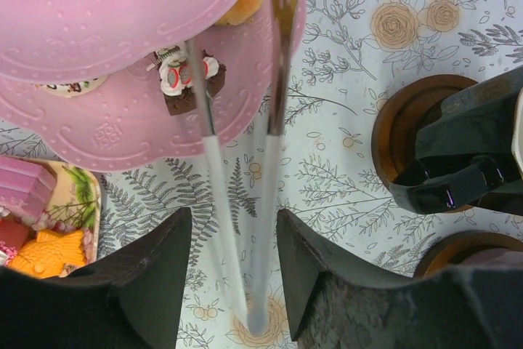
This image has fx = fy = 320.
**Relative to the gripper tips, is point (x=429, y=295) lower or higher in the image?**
Lower.

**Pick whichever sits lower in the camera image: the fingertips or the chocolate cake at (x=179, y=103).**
The fingertips.

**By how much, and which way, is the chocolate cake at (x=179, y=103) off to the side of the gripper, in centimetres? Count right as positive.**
-3.9

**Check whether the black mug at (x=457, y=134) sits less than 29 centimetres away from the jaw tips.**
Yes.

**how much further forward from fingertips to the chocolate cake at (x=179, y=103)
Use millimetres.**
101

